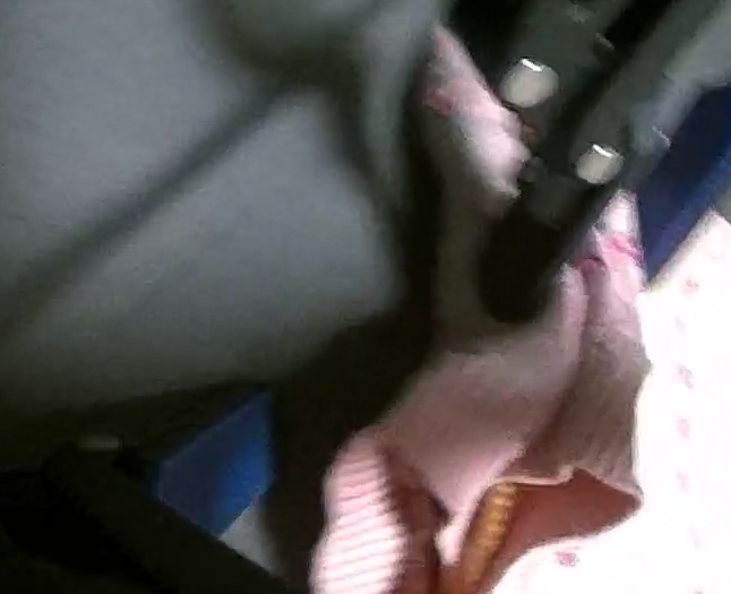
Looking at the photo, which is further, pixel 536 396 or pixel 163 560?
pixel 536 396

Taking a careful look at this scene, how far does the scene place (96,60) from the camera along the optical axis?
14.1cm

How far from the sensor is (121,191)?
0.141m

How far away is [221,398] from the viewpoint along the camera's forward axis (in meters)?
0.123

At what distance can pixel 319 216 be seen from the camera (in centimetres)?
17.3

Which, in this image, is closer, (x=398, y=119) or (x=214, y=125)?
(x=214, y=125)

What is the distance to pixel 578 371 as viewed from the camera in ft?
0.499

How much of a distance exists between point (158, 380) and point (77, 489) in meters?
0.054

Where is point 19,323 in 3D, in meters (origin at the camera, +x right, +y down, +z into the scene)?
(-0.053, 0.005, 0.122)

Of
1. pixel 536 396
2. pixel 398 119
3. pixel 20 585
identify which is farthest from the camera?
pixel 398 119

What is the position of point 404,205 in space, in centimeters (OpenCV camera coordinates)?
(0.9, -2.1, 19.3)

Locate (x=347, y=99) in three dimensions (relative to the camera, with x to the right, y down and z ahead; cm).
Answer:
(-0.5, -4.4, 18.6)

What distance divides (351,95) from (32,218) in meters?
0.085

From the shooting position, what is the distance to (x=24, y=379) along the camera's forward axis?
0.121m

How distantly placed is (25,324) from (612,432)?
10.2 centimetres

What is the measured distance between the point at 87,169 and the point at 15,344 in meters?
0.033

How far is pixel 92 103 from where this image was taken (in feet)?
0.457

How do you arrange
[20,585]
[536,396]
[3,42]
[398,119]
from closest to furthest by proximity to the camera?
[20,585] < [3,42] < [536,396] < [398,119]

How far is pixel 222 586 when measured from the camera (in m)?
0.069

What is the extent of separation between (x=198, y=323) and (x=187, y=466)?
0.152 ft

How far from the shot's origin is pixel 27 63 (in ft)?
0.428

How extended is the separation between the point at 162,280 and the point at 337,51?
0.074 metres
